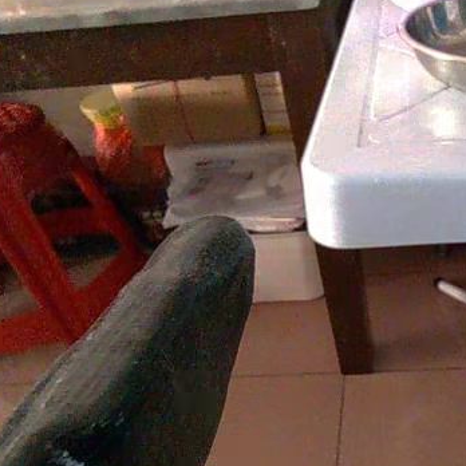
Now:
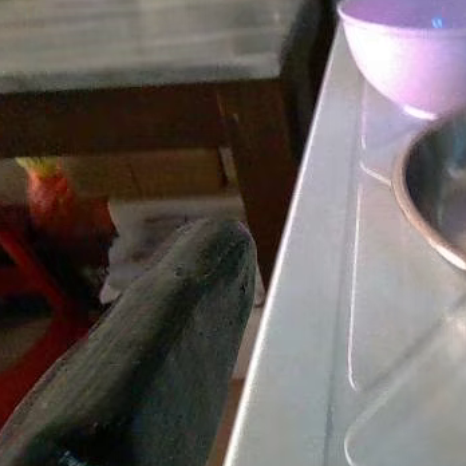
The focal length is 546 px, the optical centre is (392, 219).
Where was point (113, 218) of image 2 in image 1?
[168, 164]
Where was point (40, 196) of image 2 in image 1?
[106, 145]
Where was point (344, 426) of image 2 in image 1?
[369, 131]
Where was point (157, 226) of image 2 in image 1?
[207, 168]
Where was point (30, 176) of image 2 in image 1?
[96, 128]
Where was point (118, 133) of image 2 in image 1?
[192, 58]
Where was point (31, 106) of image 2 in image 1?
[129, 36]
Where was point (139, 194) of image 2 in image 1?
[190, 142]
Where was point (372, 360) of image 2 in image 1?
[384, 112]
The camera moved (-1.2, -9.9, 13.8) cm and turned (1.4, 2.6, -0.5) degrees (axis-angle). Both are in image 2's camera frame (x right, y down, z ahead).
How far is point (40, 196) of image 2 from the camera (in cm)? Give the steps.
In image 1: (106, 145)
Lens distortion: small
Without the rotation = (106, 145) rotated by (-1.4, -2.6, 0.5) degrees = (75, 154)
Shift in y = 154 − 196 = -42 px
Pixels from centre = 154 − 219 = -65 px
Depth = (focal length × move down − pixels from centre × move ahead) ÷ shift = (546 × (-9.9) − (-65) × 13.8) ÷ (-42) = (-5405.4 − (-897)) ÷ (-42) = -4508.4 ÷ (-42) = 107.3 cm
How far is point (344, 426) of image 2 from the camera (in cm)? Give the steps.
In image 1: (369, 131)
Lens distortion: small
Without the rotation = (369, 131) rotated by (-1.4, -2.6, 0.5) degrees = (345, 144)
Shift in y = 144 − 426 = -282 px
Pixels from centre = 144 − 219 = -75 px
Depth = (focal length × move down − pixels from centre × move ahead) ÷ shift = (546 × (-9.9) − (-75) × 13.8) ÷ (-282) = (-5405.4 − (-1035)) ÷ (-282) = -4370.4 ÷ (-282) = 15.5 cm
